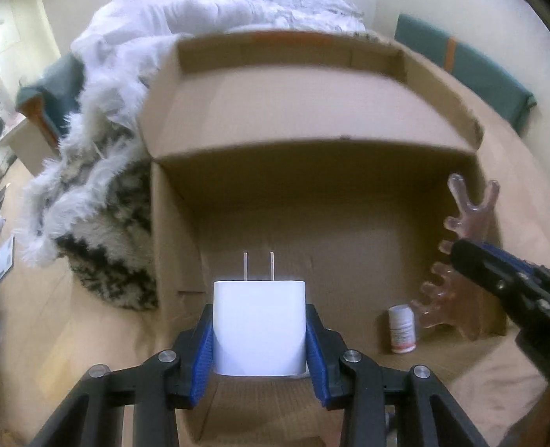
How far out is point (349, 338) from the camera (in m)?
0.208

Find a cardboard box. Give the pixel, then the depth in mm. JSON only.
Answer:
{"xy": [300, 109], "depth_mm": 170}

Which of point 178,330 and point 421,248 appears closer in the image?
point 178,330

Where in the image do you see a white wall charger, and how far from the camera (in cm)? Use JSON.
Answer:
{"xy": [259, 327], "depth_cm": 9.2}

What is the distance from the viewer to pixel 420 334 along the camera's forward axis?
210 mm

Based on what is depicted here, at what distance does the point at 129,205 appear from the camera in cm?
18.6

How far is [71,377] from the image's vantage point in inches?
6.49

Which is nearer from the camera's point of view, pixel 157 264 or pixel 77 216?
pixel 157 264

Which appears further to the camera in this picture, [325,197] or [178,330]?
[325,197]

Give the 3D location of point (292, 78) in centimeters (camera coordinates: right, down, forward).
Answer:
(2.0, -14.6, 21.2)

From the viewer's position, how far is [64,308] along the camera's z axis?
0.703 ft

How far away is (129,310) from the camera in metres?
0.216

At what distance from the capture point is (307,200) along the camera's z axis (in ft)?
0.805

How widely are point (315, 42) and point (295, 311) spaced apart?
11.53 inches

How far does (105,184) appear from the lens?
0.182m

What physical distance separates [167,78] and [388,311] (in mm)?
310

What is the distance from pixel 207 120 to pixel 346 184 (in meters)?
0.136

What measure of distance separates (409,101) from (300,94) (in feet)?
0.417

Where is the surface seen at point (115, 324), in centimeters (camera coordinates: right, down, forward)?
(-17.5, 10.8, 20.7)

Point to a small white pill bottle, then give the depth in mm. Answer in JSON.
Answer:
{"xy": [401, 329], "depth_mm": 200}
